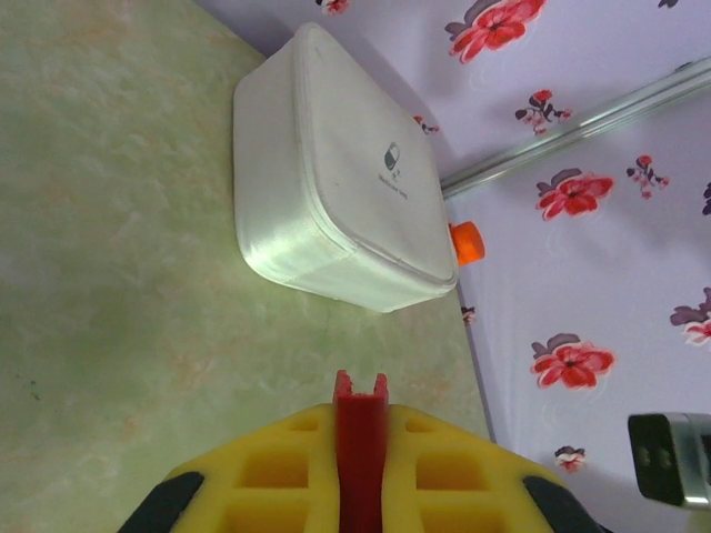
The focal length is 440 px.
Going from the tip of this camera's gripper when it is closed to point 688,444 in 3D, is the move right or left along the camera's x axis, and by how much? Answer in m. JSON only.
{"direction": "right", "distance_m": 0.151}

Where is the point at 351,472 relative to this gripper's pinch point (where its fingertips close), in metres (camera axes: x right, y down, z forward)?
(-0.002, 0.001, -0.031)

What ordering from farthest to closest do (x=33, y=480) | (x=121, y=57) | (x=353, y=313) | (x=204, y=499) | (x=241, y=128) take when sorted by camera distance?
(x=353, y=313), (x=241, y=128), (x=121, y=57), (x=33, y=480), (x=204, y=499)

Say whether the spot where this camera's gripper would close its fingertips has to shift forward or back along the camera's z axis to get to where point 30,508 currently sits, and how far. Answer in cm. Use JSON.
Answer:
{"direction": "forward", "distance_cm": 10.7}

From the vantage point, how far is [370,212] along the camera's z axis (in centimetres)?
37.7

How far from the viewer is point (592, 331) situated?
660 millimetres

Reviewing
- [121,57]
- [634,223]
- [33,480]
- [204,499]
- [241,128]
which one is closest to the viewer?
[204,499]

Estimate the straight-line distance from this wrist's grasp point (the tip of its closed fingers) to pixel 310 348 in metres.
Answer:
0.308

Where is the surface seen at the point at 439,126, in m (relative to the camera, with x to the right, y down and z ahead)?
(0.133, -0.223, 0.693)

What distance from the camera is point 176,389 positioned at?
0.280 metres

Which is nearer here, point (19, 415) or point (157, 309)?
point (19, 415)

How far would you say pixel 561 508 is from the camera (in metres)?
0.054

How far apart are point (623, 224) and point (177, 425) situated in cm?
67.7

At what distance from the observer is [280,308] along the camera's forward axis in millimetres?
382

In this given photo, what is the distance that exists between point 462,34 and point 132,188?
44.0 centimetres

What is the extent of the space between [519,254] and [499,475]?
0.740m

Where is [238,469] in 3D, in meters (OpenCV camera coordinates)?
(-0.017, 0.030, 0.064)

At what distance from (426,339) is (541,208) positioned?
1.108 feet

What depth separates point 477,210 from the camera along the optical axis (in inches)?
32.18

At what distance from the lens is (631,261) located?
0.650 meters

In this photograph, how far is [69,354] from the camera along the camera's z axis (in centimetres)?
23.6

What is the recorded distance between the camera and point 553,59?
59.6 cm

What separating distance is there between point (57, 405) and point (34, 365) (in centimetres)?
2.3

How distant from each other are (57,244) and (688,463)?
0.343 m

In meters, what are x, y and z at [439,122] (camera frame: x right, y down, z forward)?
(0.132, -0.225, 0.684)

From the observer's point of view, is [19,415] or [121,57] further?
[121,57]
